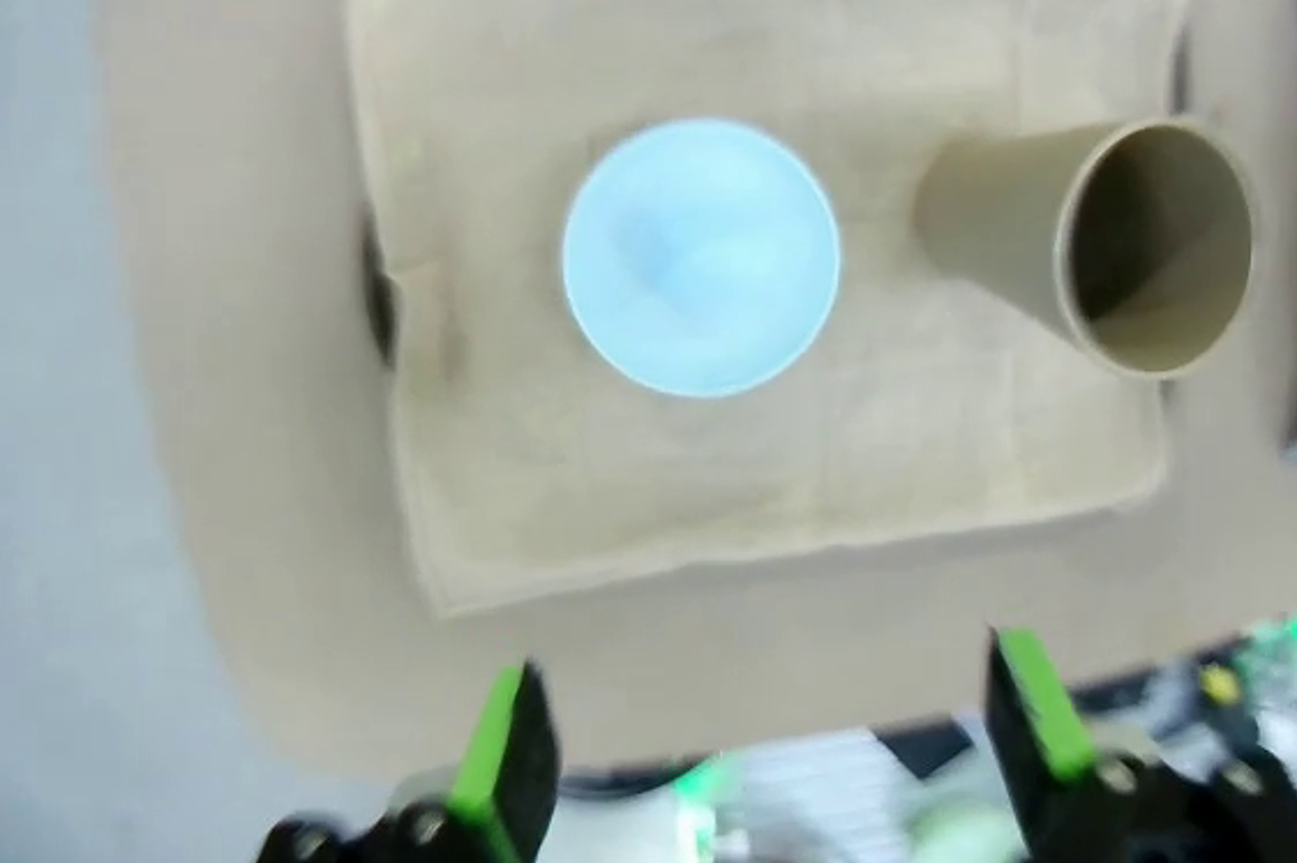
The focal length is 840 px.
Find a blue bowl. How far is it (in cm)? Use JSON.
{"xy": [700, 254], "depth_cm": 36.4}
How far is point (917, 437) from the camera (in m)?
0.427
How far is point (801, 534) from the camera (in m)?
0.416
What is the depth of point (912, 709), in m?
0.485
